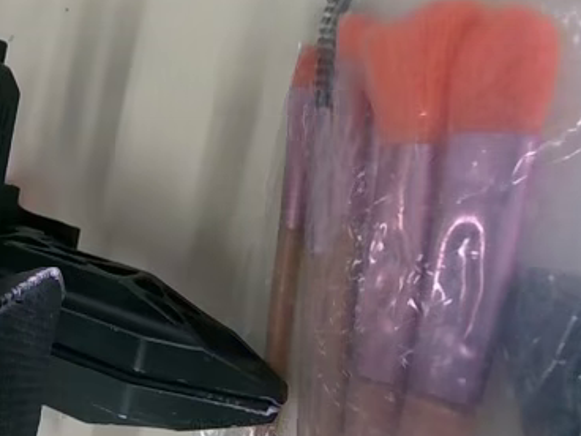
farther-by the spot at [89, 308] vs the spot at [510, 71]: 3.0 centimeters
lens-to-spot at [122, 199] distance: 17.0 centimeters
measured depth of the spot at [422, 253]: 9.3 centimeters
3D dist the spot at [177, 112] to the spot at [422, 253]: 8.7 centimeters
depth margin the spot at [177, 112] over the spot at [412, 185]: 6.3 centimeters
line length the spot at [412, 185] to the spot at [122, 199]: 10.0 centimeters
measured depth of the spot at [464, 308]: 8.9 centimeters
